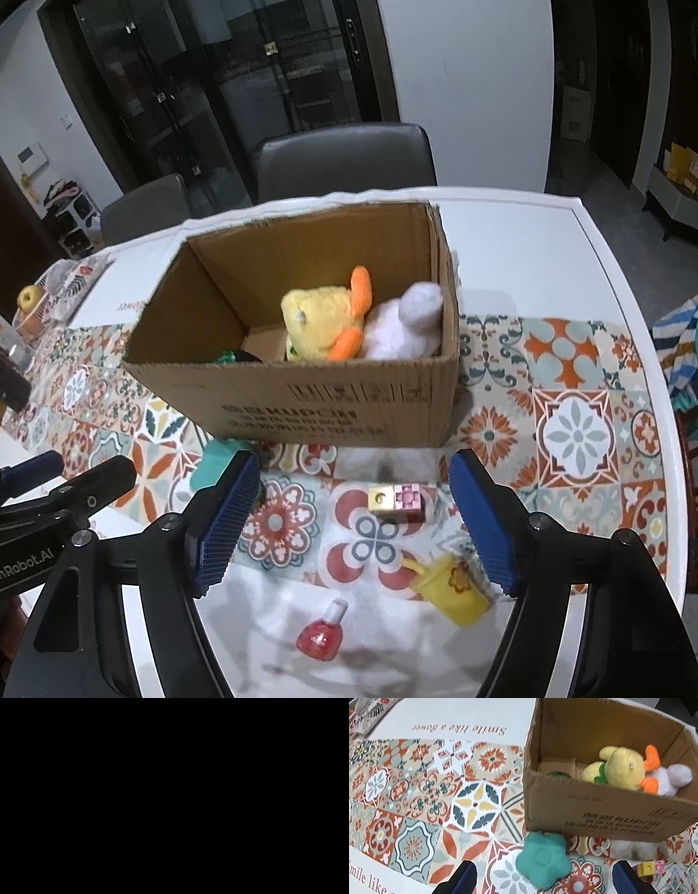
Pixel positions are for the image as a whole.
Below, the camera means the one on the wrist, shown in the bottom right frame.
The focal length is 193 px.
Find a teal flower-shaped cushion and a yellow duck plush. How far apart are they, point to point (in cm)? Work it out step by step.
Teal flower-shaped cushion: at (543, 862), depth ≈ 24.3 cm
Yellow duck plush: at (622, 768), depth ≈ 23.4 cm
Gap in the image plane ≈ 15.9 cm
Depth gap = 24.3 − 23.4 = 0.9 cm
Straight-line distance = √(gap in the image plane² + depth gap²) = √(15.9² + 0.9²) = 15.9 cm
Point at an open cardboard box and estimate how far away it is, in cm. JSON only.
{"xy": [609, 818], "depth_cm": 22.1}
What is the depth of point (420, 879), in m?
0.233
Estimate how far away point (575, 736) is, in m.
0.291
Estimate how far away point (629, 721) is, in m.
0.253
